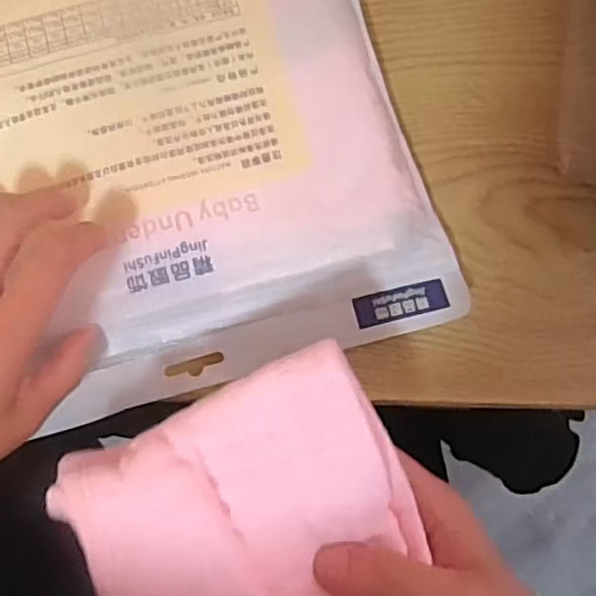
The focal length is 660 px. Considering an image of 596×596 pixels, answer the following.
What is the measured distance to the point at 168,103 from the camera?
336mm

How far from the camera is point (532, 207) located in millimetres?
376

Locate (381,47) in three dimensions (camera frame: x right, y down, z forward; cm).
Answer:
(4.9, -14.8, 38.8)

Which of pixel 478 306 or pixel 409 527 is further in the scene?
pixel 478 306

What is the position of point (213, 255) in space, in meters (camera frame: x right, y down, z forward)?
(-0.043, -0.022, 0.336)

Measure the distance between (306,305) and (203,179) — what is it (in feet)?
0.276

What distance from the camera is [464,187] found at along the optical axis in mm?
375

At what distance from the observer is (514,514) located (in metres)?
1.048

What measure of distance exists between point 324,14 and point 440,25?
0.080m

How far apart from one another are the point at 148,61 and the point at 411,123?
0.151 metres

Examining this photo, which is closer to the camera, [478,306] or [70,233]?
[70,233]

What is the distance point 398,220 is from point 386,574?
170mm

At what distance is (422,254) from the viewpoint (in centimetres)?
35.1

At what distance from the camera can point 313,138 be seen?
1.132 ft

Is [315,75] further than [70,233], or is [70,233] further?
[315,75]

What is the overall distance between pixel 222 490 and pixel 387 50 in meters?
0.267

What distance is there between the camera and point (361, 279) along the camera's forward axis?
1.137 ft

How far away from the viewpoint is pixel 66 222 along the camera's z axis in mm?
286

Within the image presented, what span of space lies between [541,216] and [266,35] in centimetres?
18.1

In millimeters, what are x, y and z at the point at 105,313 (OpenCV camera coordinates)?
(-99, 8, 337)

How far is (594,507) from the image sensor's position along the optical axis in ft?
3.462

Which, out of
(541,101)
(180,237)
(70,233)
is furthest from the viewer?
(541,101)

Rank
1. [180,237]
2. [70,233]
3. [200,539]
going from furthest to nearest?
[180,237] → [70,233] → [200,539]
